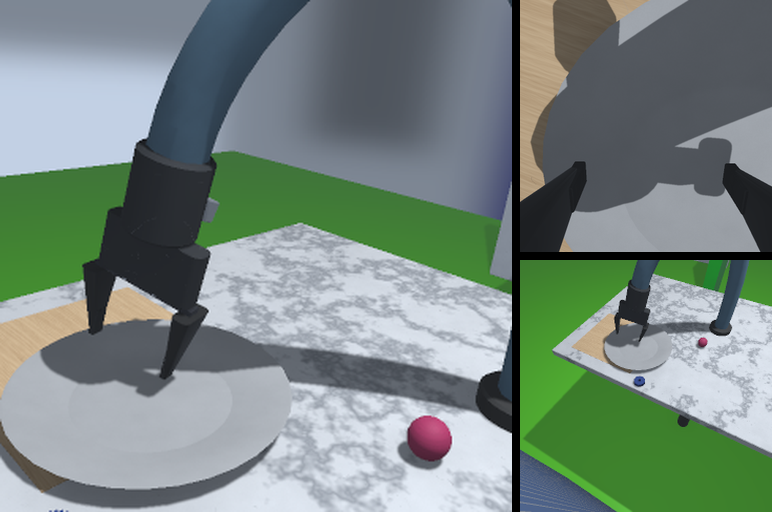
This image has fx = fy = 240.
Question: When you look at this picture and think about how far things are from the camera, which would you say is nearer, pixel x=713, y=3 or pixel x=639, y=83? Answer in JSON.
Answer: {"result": "pixel x=713, y=3"}

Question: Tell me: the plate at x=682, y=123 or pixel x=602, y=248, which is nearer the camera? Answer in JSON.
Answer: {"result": "plate at x=682, y=123"}

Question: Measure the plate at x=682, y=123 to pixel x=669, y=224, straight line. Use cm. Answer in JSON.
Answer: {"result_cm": 8.3}

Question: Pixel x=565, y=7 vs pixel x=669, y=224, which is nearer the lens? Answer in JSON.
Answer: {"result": "pixel x=565, y=7"}

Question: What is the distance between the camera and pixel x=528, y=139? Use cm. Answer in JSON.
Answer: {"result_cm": 18.7}

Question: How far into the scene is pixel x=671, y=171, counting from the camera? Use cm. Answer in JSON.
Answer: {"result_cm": 16.6}

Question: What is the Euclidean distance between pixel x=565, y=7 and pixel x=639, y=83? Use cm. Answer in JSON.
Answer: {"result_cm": 6.7}

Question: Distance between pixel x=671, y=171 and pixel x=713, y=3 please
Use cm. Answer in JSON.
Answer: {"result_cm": 10.6}

